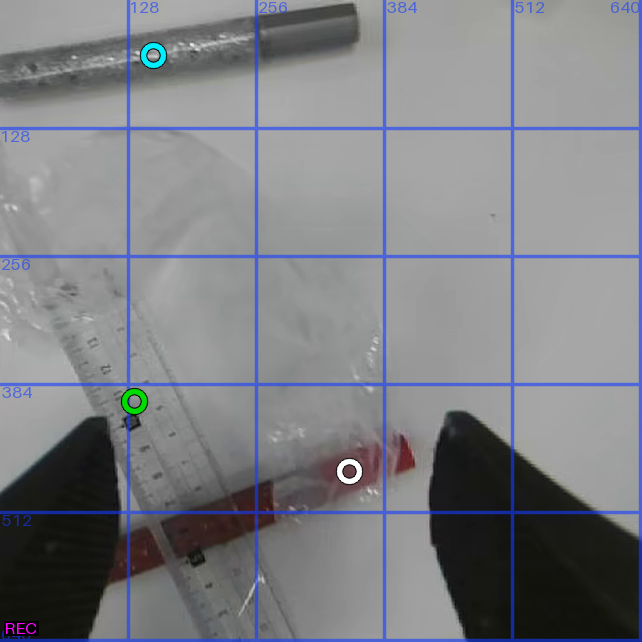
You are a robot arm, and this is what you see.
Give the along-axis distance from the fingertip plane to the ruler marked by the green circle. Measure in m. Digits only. 0.10
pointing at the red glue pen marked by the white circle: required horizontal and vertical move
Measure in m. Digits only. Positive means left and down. -0.03, 0.08
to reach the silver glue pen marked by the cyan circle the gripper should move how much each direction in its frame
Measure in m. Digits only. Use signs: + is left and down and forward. 0.04, -0.06, 0.13
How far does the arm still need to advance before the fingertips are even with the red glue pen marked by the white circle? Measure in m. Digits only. 0.09
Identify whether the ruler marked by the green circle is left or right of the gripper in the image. left
